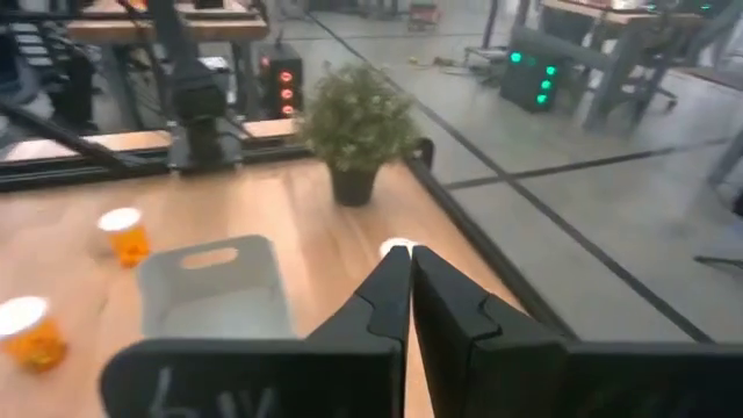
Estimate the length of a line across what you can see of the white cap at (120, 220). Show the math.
Physical span ≈ 4.8 cm
Edges: (99, 220), (139, 220)
Apparent span = 139 - 99 = 40 px
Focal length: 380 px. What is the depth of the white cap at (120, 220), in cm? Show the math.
Distance from the camera = focal length × physical span / apparent span = 380 × 4.8 / 40 = 45.6 cm
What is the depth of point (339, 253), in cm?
52.5
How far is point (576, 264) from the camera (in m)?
1.856
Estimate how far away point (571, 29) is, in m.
3.210
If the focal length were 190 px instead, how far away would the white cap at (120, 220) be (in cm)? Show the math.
Distance from the camera = focal length × physical span / apparent span = 190 × 4.8 / 40 = 22.8 cm
